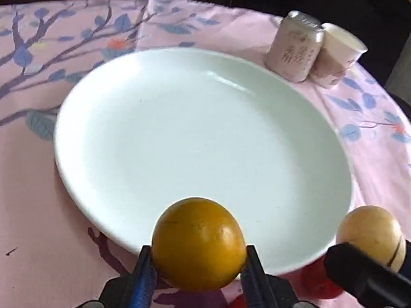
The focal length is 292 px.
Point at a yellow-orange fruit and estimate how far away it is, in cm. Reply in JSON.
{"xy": [198, 244], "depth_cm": 10.0}
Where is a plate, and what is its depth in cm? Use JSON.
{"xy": [116, 174], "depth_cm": 21.5}
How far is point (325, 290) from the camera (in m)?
0.180
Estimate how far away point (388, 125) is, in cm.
36.0
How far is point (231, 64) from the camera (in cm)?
31.0
